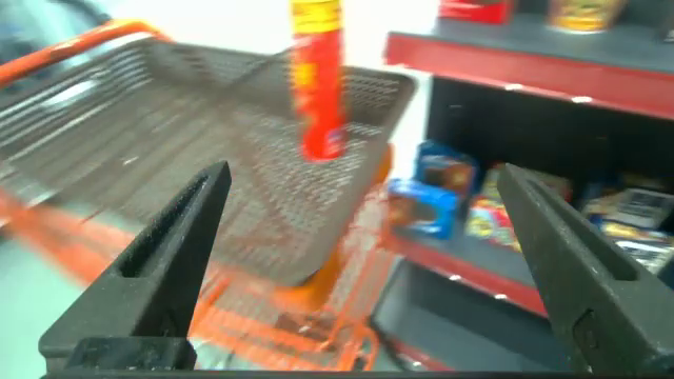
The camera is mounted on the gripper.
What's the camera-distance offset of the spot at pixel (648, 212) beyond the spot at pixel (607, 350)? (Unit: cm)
52.3 centimeters
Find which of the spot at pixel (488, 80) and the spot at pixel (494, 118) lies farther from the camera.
The spot at pixel (494, 118)
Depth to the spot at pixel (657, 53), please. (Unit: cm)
40.0 centimeters
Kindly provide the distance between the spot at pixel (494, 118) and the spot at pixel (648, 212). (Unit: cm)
30.5 centimeters
